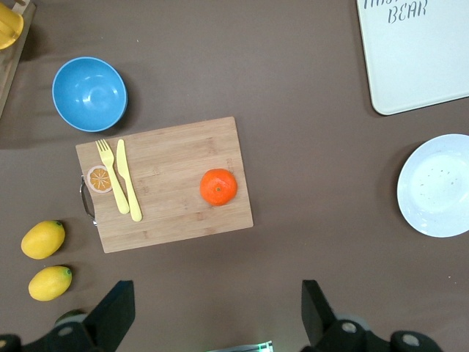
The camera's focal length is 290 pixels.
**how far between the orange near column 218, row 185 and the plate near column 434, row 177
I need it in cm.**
The distance is about 47.7 cm.

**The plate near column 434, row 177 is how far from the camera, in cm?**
The camera is 62.1 cm from the plate near column 434, row 177.

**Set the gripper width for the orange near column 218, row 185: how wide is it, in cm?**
roughly 7.1 cm

